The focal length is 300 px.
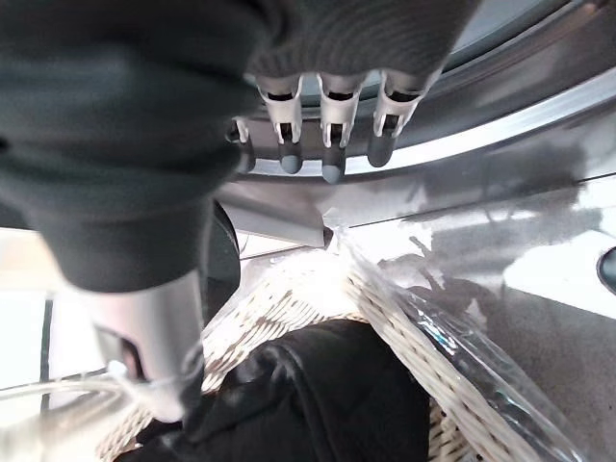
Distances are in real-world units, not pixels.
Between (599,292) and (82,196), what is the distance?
562mm

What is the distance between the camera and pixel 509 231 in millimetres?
471

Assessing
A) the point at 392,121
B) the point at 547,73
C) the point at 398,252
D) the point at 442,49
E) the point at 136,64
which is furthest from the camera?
the point at 398,252

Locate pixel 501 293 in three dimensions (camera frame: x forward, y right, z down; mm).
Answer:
(466, 318, 73)

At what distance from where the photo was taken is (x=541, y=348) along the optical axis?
0.421 meters

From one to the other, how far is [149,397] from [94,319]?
0.027 m

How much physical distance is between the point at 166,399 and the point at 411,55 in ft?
0.348

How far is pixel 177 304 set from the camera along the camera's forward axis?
0.225 feet

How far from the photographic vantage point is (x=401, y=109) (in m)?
0.130

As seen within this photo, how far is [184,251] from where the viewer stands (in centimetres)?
6.4

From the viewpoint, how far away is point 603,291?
1.294 feet

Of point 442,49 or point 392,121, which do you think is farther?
point 392,121

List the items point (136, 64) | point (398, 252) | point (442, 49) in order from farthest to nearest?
point (398, 252) > point (442, 49) > point (136, 64)

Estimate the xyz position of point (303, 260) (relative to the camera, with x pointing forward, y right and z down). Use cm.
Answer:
(26.0, 0.8, 1.3)

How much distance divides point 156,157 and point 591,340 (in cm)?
54.7

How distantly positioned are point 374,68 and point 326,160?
0.102m

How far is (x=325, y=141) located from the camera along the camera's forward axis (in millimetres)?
169

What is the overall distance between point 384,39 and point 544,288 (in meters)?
0.513

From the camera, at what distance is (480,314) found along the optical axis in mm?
477

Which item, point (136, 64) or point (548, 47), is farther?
point (548, 47)

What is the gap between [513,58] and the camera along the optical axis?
190 millimetres

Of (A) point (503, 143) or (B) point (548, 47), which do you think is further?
(A) point (503, 143)

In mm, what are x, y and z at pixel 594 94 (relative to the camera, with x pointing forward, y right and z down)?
(206, 208, -105)
